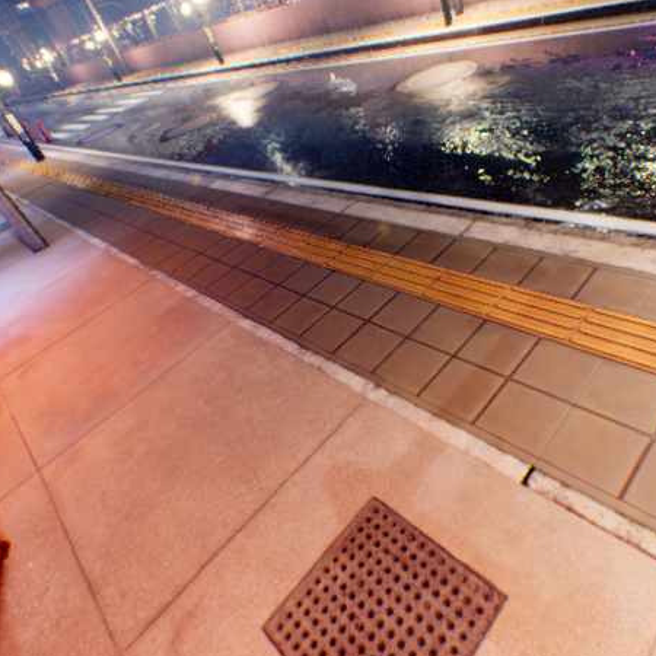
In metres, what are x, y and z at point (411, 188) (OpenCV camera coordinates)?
(0.89, -1.47, 4.80)

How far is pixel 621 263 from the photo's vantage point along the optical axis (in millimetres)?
2623

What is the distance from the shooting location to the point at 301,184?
234 inches

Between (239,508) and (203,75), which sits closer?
(239,508)

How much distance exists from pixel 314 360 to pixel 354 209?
199cm

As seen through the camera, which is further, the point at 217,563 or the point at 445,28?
the point at 445,28

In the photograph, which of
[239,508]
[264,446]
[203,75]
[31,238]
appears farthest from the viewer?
[203,75]

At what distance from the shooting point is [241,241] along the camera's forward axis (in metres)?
4.70

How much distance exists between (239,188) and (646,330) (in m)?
4.91

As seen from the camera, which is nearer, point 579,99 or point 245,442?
point 245,442

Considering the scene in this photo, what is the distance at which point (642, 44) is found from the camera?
577 cm

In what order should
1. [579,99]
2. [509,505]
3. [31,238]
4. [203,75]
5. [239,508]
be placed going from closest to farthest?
[509,505] → [239,508] → [579,99] → [31,238] → [203,75]

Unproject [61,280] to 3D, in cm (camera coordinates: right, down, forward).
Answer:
(-294, -54, 551)

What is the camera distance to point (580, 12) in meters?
7.25

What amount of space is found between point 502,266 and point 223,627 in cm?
248

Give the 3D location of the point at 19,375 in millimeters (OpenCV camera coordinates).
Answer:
(-2527, 385, 4132)

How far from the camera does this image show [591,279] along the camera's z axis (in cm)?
262

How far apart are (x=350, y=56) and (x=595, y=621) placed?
1272 cm

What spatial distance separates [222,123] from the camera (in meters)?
10.3

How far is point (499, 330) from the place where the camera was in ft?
8.46

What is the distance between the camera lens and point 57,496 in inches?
112

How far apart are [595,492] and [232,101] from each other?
12.6 metres

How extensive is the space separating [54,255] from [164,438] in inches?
176
